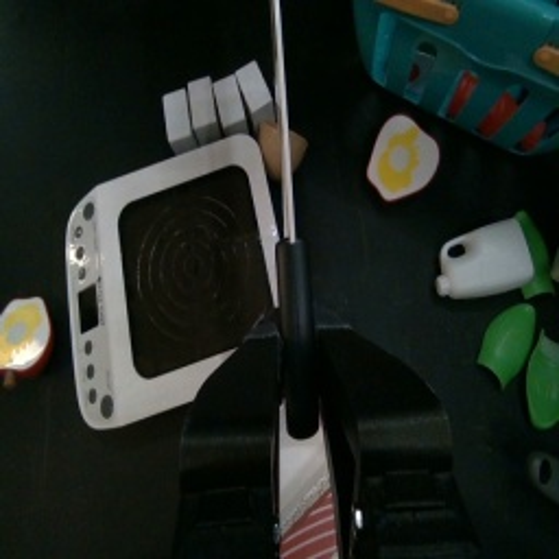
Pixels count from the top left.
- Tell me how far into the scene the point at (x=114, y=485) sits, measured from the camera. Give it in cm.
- 25.9cm
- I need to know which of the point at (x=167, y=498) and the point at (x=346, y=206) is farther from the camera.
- The point at (x=346, y=206)
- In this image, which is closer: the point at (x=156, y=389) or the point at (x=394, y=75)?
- The point at (x=156, y=389)
